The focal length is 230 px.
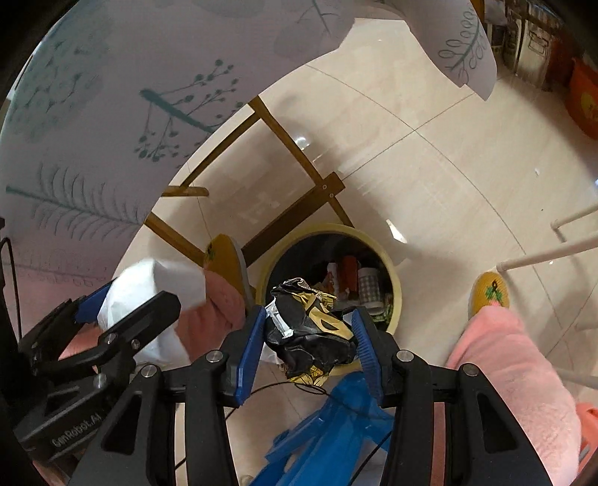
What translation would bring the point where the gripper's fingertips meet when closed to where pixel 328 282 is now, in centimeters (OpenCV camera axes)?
(3.7, 2.0, 33.6)

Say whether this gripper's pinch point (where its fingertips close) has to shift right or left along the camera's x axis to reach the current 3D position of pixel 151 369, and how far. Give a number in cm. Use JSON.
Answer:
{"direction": "left", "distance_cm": 5.5}

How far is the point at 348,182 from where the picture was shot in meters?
0.624

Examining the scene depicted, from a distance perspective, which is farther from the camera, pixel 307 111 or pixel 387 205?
pixel 307 111

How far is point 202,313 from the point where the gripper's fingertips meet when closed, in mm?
313

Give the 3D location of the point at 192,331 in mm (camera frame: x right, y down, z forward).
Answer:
(-193, 126, 327)

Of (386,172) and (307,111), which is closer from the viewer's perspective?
(386,172)

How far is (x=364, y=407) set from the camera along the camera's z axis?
15.05 inches

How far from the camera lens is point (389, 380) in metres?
0.062

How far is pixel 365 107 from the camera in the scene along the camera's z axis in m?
0.660

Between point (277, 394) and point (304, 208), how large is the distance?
538 millimetres

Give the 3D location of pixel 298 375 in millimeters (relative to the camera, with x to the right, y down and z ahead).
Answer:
(-5, 52, 89)

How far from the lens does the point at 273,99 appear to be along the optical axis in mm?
841

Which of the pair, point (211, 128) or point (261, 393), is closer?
point (211, 128)

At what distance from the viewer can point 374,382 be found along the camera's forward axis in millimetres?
66

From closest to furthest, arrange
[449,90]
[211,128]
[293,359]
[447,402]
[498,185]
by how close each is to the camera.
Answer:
[447,402]
[293,359]
[211,128]
[498,185]
[449,90]

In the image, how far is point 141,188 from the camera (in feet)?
0.441

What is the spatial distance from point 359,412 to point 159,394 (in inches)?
17.46

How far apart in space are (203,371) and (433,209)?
0.596m

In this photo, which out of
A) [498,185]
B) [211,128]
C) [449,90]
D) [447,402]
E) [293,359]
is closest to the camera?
[447,402]

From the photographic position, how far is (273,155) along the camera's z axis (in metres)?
0.816

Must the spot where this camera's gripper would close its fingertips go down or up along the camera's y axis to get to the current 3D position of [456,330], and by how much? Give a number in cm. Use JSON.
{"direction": "down", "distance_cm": 14.8}

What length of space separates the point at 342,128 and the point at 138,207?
0.696 meters

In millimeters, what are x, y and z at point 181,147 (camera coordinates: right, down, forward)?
(-93, -77, 134)

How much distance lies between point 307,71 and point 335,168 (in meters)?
0.629

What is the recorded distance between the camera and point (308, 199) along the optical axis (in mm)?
576

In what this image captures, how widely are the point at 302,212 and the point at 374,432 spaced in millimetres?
533
